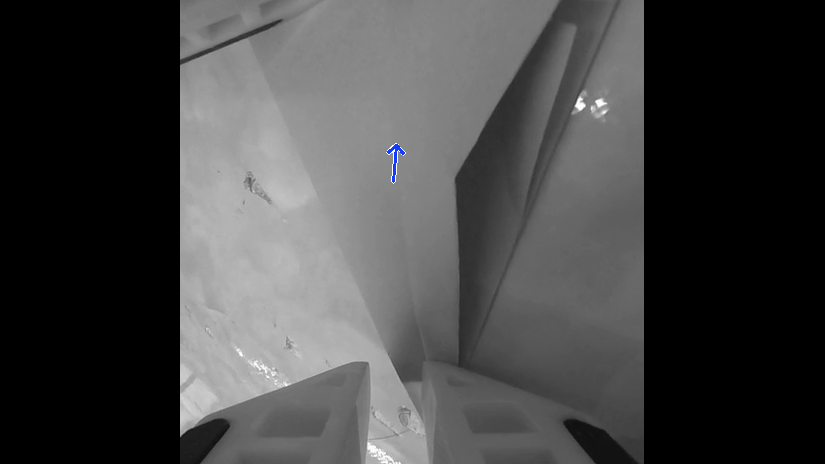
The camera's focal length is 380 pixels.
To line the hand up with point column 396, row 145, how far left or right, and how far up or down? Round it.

0 cm to the left and 5 cm up

